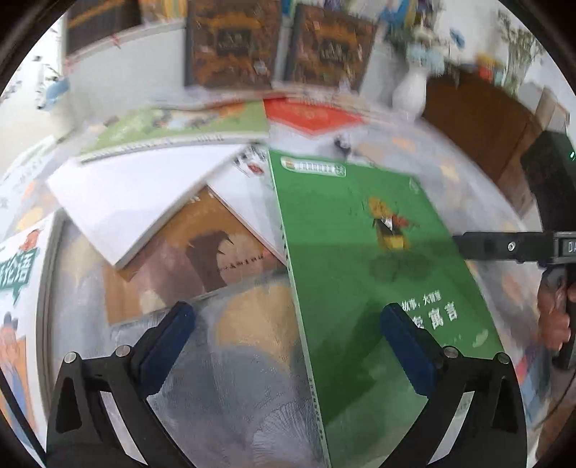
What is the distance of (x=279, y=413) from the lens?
7.8 cm

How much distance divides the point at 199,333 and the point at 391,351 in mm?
99

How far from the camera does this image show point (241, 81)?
38.9 centimetres

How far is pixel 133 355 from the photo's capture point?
0.058 m

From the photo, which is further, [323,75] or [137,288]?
[323,75]

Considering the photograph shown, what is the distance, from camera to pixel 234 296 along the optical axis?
4.36 inches

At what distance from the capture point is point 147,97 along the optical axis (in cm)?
35.4

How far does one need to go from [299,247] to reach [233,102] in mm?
227

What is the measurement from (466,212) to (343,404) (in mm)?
254

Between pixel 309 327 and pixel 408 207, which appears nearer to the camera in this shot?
pixel 309 327

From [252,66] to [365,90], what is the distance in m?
0.318

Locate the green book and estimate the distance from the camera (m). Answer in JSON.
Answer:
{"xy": [360, 259], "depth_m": 0.127}

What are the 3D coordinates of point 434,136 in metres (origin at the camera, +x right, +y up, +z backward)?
(0.361, 0.250, -0.401)

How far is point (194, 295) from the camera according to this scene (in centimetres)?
10.6

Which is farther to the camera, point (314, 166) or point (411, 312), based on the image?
point (314, 166)

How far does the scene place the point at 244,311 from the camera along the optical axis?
107mm

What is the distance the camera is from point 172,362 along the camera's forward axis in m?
0.074

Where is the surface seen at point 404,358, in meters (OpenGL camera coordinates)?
(0.051, -0.050, -0.075)
